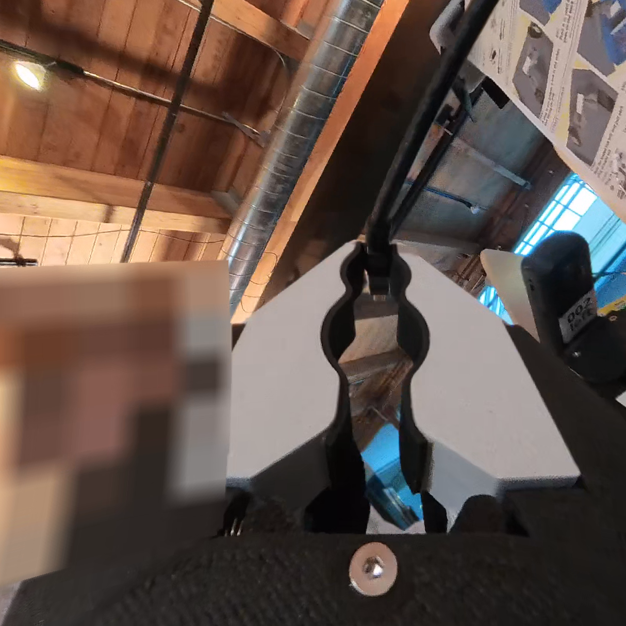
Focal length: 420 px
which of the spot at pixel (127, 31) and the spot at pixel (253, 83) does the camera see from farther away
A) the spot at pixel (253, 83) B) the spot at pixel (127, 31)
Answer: A) the spot at pixel (253, 83)
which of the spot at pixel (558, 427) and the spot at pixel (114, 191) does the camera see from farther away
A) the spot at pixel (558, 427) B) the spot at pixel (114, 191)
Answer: B) the spot at pixel (114, 191)
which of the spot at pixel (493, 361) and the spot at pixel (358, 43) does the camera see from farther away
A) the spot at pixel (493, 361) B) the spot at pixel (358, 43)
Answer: B) the spot at pixel (358, 43)
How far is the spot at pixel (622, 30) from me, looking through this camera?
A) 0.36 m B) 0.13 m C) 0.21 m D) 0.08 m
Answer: A) 0.36 m
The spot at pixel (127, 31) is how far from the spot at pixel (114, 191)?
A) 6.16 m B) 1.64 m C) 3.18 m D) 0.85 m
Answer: D) 0.85 m
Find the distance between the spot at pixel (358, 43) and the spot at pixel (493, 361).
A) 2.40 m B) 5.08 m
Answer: A) 2.40 m
